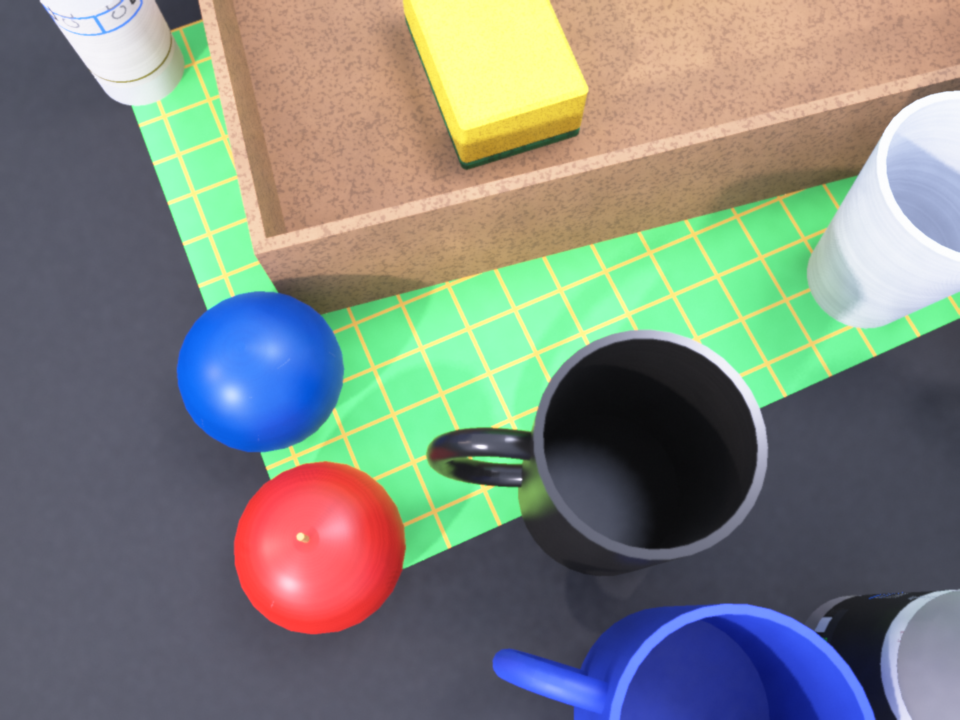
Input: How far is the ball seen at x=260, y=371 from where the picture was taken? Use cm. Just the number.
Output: 31.5
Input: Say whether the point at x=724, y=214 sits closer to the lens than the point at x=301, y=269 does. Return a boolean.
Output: False
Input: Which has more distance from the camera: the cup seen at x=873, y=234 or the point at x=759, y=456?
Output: cup seen at x=873, y=234
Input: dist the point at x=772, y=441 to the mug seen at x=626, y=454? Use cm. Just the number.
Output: 6.7
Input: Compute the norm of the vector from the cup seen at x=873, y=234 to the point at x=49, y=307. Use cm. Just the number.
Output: 35.9
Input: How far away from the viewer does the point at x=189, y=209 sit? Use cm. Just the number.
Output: 40.6
